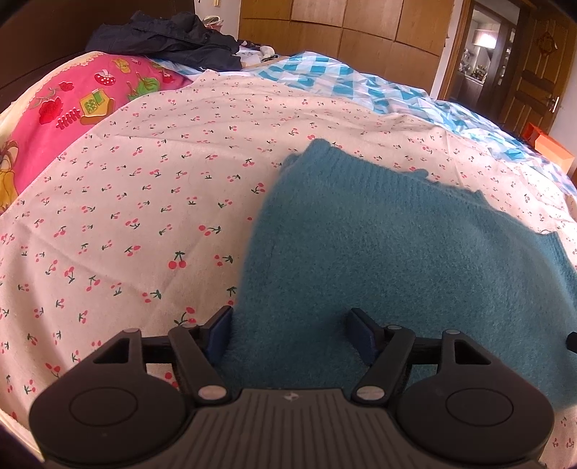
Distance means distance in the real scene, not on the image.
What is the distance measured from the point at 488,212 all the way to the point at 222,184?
291 mm

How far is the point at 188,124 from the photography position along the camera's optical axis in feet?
1.134

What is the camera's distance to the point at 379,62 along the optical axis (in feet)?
5.487

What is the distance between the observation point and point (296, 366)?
122 mm

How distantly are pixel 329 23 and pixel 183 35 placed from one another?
1683mm

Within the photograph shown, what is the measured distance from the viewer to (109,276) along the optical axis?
16.9cm

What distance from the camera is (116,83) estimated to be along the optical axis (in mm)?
351

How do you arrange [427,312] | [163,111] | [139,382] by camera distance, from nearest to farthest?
[139,382]
[427,312]
[163,111]

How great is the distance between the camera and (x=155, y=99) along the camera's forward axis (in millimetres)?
396

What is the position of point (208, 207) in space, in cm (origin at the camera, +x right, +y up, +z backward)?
(-7.2, 3.8, -22.9)

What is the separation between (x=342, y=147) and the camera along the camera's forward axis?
0.362m

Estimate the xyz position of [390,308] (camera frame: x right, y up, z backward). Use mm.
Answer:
(59, -35, -150)

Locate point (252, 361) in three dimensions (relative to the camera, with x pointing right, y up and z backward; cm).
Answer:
(-1.8, -5.3, -12.0)

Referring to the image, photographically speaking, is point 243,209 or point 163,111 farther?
point 163,111

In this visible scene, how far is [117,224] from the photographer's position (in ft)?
0.691

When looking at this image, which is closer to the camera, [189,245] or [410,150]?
[189,245]

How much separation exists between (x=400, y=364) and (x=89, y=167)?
1.250ft

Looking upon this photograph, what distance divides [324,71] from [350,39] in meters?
1.275

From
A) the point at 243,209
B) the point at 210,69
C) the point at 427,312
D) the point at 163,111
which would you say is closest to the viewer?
the point at 427,312

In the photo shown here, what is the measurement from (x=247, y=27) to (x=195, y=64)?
172.5 cm

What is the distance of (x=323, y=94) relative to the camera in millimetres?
559

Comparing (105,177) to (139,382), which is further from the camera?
(105,177)

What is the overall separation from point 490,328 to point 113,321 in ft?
0.825
